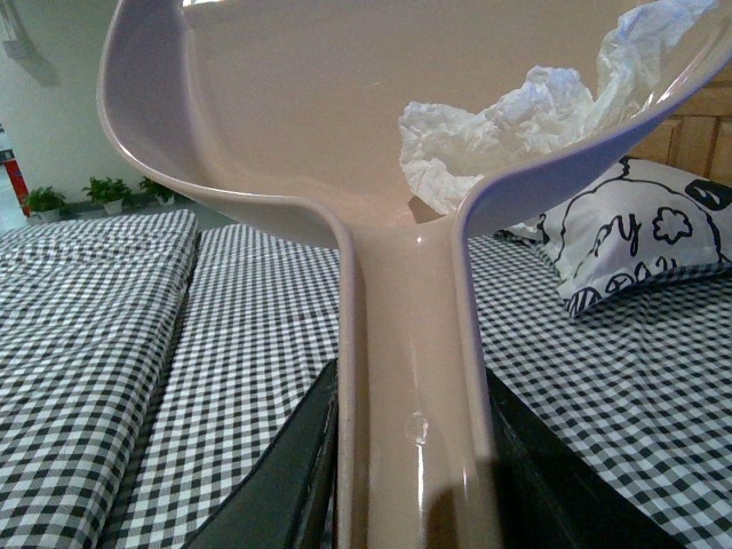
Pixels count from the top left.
### For this image, determine the depth of the pale mauve dustpan at column 299, row 127. Answer in centimeters. Roughly is fine.
19

### The trash at column 503, row 130 — depth (centimeters)? Roughly is fine.
14

### The spot at pixel column 37, row 260 is how far from the camera (centimeters)? Roughly is fine.
101

### Can you tell how far the spot at pixel column 458, row 154 is from the camera (centimeters)? Roughly is fine.
15

### Camera distance of the spot at pixel column 499, row 499 (centimeters)? Roughly is fine.
7

